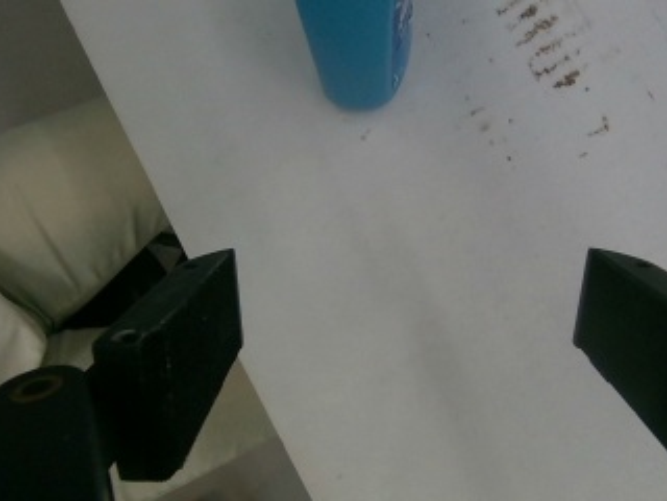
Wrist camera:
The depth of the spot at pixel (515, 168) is 24.7 centimetres.
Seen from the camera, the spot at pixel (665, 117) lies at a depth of 23.9 centimetres.
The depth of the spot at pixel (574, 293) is 24.0 centimetres.
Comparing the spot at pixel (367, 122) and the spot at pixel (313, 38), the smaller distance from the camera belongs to the spot at pixel (313, 38).
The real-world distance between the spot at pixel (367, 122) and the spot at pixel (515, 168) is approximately 8.7 centimetres.
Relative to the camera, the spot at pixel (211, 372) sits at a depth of 8.7 centimetres.
